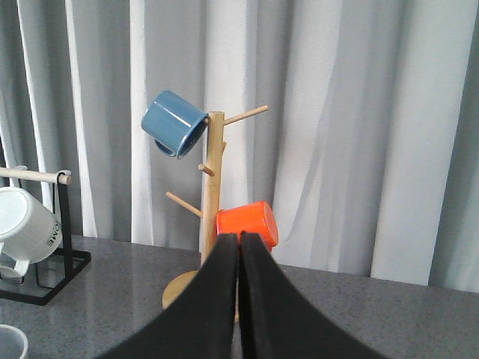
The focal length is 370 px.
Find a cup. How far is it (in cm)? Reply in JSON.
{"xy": [172, 120], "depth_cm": 48.0}
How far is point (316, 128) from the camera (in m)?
0.585
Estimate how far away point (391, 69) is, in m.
0.574
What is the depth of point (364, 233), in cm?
65.8
